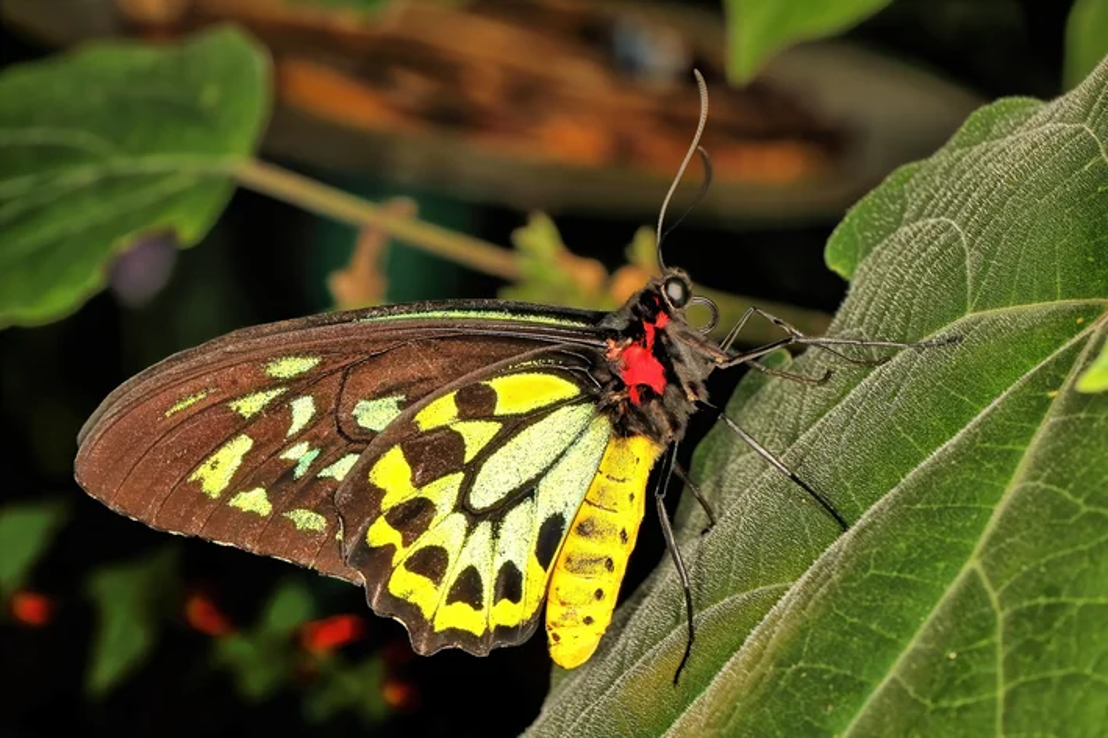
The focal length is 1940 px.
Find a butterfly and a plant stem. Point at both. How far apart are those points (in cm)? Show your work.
Butterfly: at (438, 451), depth ≈ 26.2 cm
Plant stem: at (375, 216), depth ≈ 32.8 cm
Gap in the image plane ≈ 4.0 cm
Depth gap = 32.8 − 26.2 = 6.6 cm
Distance = √(gap in the image plane² + depth gap²) = √(4.0² + 6.6²) = 7.7 cm
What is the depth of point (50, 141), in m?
0.349
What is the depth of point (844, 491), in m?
0.204
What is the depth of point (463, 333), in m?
0.256
